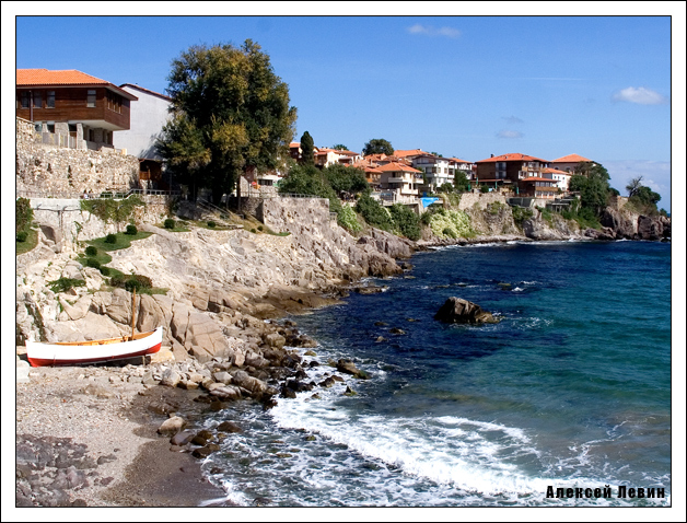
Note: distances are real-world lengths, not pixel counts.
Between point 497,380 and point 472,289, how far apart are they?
82.9ft

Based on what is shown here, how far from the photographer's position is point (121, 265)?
34844mm

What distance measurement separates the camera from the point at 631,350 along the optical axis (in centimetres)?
3319

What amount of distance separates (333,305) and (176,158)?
16.6 meters

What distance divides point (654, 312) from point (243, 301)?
29.0 metres

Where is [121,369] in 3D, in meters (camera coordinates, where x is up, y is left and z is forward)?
(-4.59, 9.43, 25.92)

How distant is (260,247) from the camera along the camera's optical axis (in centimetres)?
4931

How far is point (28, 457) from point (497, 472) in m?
13.9

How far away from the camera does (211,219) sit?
50.2 meters

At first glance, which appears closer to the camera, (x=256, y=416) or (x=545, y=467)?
(x=545, y=467)

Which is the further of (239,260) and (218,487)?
(239,260)

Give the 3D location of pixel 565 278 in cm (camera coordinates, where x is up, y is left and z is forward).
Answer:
(-171, -2228, 6125)

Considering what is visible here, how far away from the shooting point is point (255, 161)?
161 feet

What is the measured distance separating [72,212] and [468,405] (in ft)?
82.3

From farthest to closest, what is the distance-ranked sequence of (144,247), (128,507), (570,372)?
1. (144,247)
2. (570,372)
3. (128,507)

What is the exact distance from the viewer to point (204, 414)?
2266cm

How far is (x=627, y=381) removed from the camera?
27750 mm

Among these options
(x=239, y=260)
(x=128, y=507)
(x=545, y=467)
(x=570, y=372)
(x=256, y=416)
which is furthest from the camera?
(x=239, y=260)

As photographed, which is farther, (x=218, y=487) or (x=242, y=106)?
(x=242, y=106)

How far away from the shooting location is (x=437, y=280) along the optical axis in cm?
5616

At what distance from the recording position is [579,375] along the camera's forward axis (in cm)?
2848

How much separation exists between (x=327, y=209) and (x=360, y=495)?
46.1 meters

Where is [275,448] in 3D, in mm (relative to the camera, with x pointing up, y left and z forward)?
(-6187, 2268, 20203)
